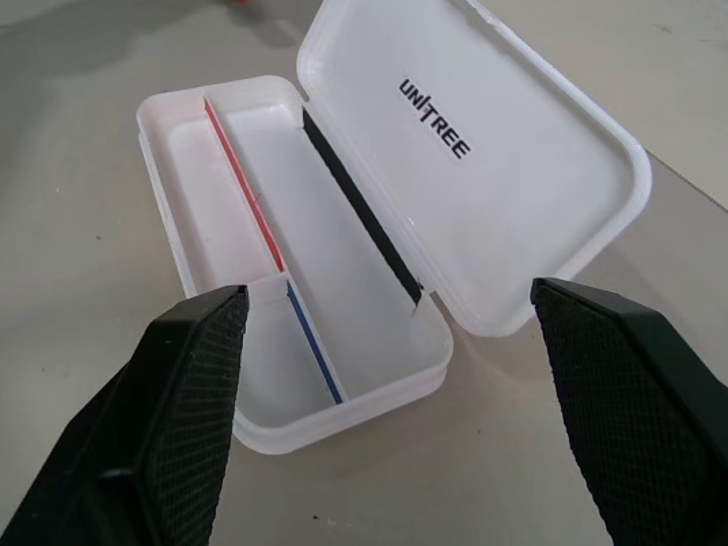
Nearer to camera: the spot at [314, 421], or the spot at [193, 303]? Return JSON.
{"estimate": "spot at [193, 303]"}
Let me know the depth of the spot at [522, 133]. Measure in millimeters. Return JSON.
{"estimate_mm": 201}
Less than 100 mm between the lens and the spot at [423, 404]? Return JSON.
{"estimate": false}
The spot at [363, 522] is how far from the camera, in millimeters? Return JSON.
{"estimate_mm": 185}
